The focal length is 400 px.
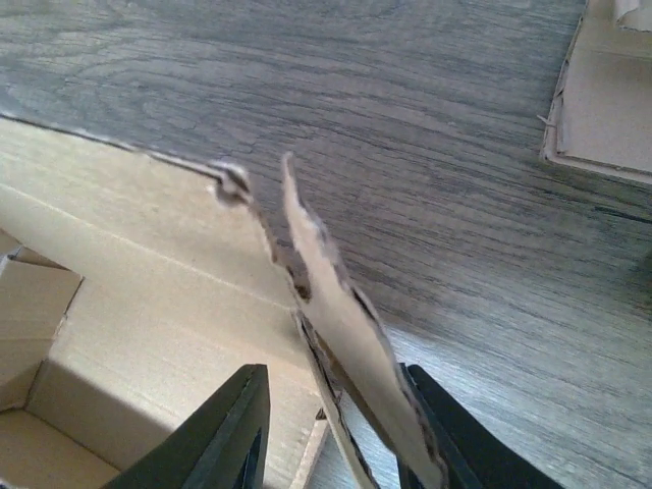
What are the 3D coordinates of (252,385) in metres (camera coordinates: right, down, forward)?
(-0.015, 0.030, 0.084)

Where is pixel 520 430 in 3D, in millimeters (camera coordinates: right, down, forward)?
(89, 84, 178)

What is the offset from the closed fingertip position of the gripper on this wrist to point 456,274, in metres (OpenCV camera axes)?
(0.062, -0.020, 0.096)

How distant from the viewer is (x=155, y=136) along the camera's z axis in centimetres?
25.8

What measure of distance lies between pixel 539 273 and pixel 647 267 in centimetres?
4.1

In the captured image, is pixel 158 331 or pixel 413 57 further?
pixel 158 331

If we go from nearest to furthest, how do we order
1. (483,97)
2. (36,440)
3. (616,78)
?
(616,78) → (483,97) → (36,440)

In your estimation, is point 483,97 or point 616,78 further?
point 483,97

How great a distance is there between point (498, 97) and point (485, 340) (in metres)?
0.116

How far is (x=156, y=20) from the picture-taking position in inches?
10.35

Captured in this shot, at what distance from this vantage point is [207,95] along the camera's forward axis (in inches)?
9.67

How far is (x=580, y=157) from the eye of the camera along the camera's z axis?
148 mm

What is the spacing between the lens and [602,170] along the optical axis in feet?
0.480

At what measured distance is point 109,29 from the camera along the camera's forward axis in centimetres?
27.7

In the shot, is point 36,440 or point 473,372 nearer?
point 473,372

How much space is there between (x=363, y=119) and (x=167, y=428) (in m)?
0.203

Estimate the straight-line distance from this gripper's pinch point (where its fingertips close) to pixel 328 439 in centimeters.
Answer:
13.1

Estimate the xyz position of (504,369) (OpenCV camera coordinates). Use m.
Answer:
(0.083, 0.057, 0.181)

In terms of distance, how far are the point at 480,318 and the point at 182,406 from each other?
167 mm

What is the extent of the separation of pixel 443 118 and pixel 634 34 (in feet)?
0.264

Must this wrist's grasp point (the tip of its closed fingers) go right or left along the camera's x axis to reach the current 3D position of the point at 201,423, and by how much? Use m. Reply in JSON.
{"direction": "left", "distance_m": 0.022}

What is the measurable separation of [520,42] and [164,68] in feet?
0.692

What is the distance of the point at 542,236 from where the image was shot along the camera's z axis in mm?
179

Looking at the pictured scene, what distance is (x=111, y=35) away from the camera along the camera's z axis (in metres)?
0.276

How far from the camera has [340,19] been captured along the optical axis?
218 mm

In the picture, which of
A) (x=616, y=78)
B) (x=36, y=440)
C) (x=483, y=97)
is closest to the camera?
(x=616, y=78)

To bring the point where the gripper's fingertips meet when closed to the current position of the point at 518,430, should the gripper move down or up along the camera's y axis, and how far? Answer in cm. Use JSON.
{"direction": "down", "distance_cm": 5.0}
